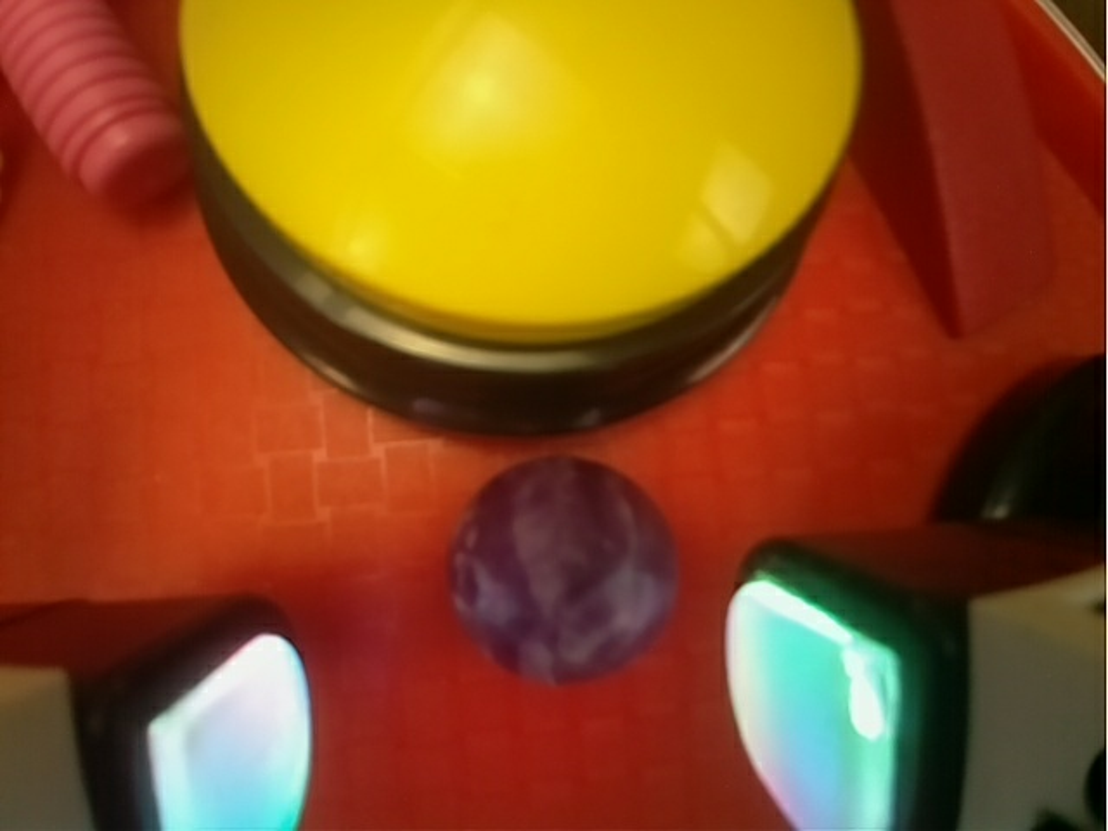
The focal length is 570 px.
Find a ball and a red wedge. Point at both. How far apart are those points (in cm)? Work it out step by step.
Ball: pixel (563, 565), depth ≈ 5.8 cm
Red wedge: pixel (961, 173), depth ≈ 8.2 cm
Difference across the image ≈ 8.3 cm
Depth difference = 8.2 - 5.8 = 2.4 cm
Straight-line distance = √(difference across the image² + depth difference²) = √(8.3² + 2.4²) = 8.6 cm
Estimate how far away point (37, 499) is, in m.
0.08
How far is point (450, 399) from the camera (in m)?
0.07
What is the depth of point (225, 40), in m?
0.05
